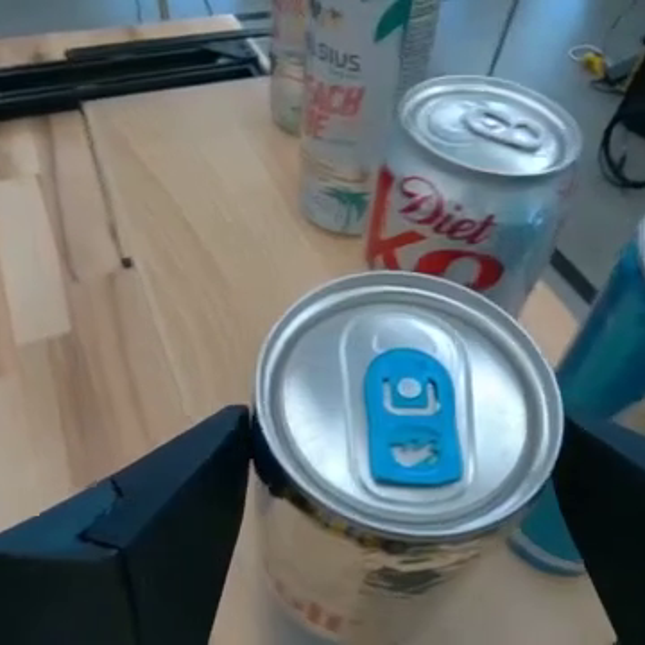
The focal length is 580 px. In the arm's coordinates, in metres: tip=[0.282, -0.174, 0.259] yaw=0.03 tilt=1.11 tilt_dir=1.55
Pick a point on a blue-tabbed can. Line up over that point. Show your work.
Blue-tabbed can: at (407, 470)
Spot straight below the gripper: (407, 425)
Error right in the image ~ -0.004 m
Error up in the image ~ -0.018 m
Image right, in the arm's axes = (cos(yaw), sin(yaw)) = (cos(0.03), sin(0.03)) = (1.000, 0.030)
Image up, in the arm's axes = (-sin(yaw), cos(yaw)) = (-0.030, 1.000)
Move = error right * image right + error up * image up = -0.004 * (1.000, 0.030) + (-0.018) * (-0.030, 1.000) = (-0.003, -0.018) m
Target = tip + move = (0.282, -0.174) + (-0.003, -0.018) = (0.279, -0.192) m
Length of the move = sqrt((-0.003)**2 + (-0.018)**2) = 0.018 m
Already lined up (within 0.02 m)? 0.018 < 0.02, so yes
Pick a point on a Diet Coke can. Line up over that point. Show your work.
Diet Coke can: at (472, 187)
Spot straight below the gripper: (407, 425)
Error right in the image ~ 0.023 m
Error up in the image ~ 0.079 m
Image right, in the arm's axes = (cos(yaw), sin(yaw)) = (cos(0.03), sin(0.03)) = (1.000, 0.030)
Image up, in the arm's axes = (-sin(yaw), cos(yaw)) = (-0.030, 1.000)
Move = error right * image right + error up * image up = 0.023 * (1.000, 0.030) + 0.079 * (-0.030, 1.000) = (0.021, 0.080) m
Target = tip + move = (0.282, -0.174) + (0.021, 0.080) = (0.303, -0.094) m
Length of the move = sqrt(0.021**2 + 0.080**2) = 0.083 m
Already lined up (within 0.02 m)? 0.083 >= 0.02, so no
